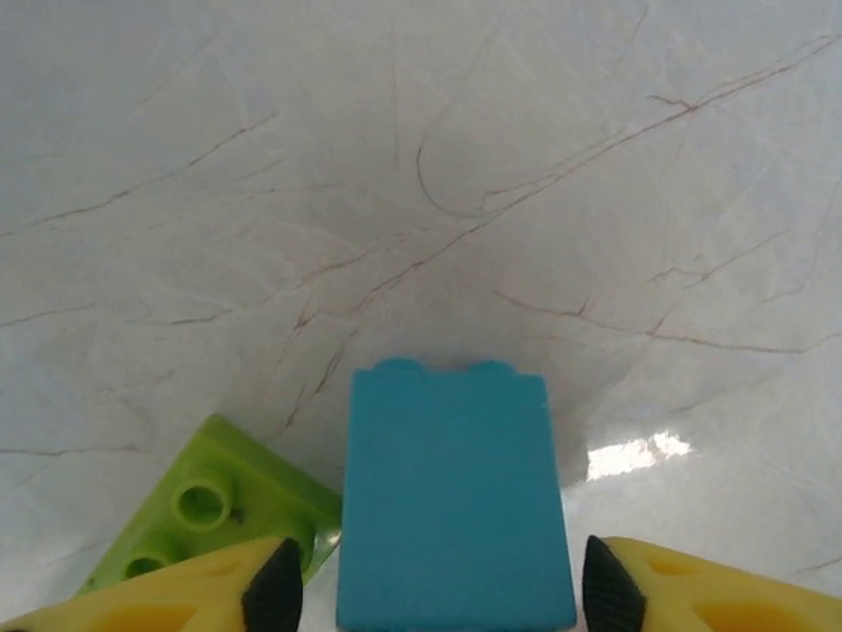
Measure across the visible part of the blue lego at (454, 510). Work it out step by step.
Actual size ≈ 3.1 cm
Opposite edges: (343, 510), (561, 510)
Size in pixels = 561 − 343 = 218 px
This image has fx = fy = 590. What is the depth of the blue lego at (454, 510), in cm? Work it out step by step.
Distance = focal length × actual size / size in pixels = 590 × 3.1 / 218 = 8.4 cm
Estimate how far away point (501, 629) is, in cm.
7.7
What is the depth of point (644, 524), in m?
0.12
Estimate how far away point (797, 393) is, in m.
0.11
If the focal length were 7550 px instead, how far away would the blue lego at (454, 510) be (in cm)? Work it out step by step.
Distance = focal length × actual size / size in pixels = 7550 × 3.1 / 218 = 107.4 cm
